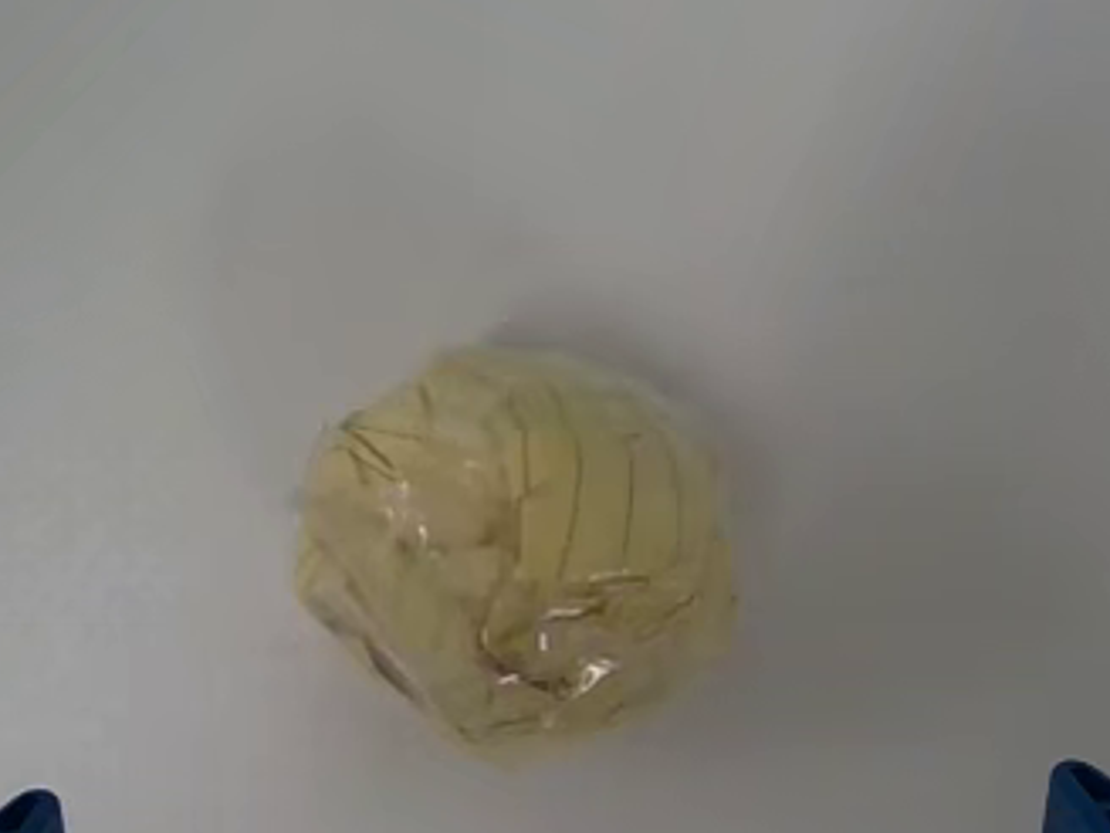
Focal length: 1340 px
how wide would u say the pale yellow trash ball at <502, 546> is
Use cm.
6.2 cm
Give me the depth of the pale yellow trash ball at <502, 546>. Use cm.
18.6 cm
